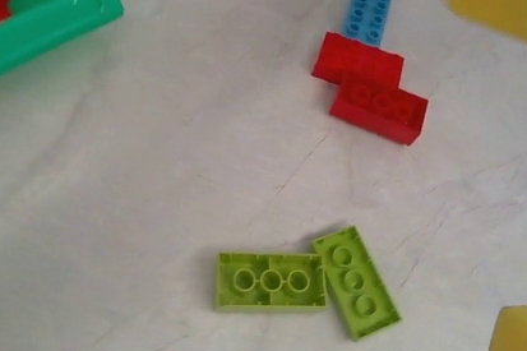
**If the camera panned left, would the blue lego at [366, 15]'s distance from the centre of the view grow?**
Yes.

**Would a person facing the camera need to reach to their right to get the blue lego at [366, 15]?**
No.

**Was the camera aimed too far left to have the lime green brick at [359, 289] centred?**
Yes.

